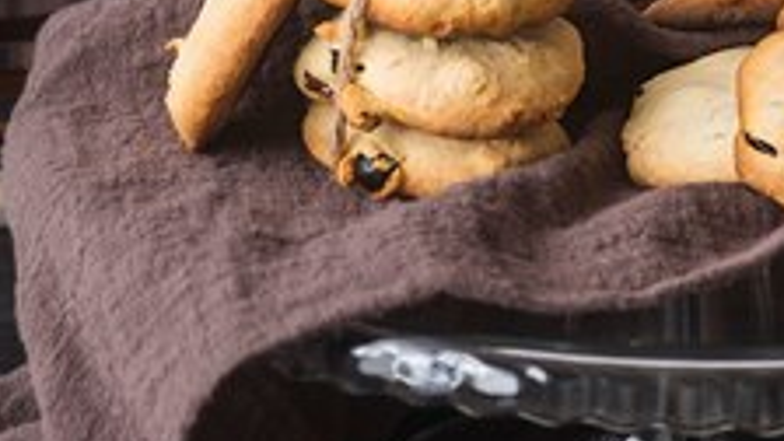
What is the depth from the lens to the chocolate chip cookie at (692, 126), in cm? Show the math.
Opposite edges: (715, 51), (715, 185)
Actual span across the view ≈ 2.7 cm
Span in pixels = 185 − 51 = 134 px
Focal length ≈ 5830 px
Depth = focal length × actual span / span in pixels = 5830 × 2.7 / 134 = 117.5 cm
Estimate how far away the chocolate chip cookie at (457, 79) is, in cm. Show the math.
Opposite edges: (295, 83), (585, 77)
Actual span across the view ≈ 5.7 cm
Span in pixels = √((585 − 295)² + (83 − 77)²) = 290 px
Depth = focal length × actual span / span in pixels = 5830 × 5.7 / 290 = 114.6 cm
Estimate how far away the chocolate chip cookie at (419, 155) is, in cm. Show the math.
Opposite edges: (302, 125), (568, 148)
Actual span across the view ≈ 5.3 cm
Span in pixels = √((568 − 302)² + (148 − 125)²) = 267 px
Depth = focal length × actual span / span in pixels = 5830 × 5.3 / 267 = 115.7 cm
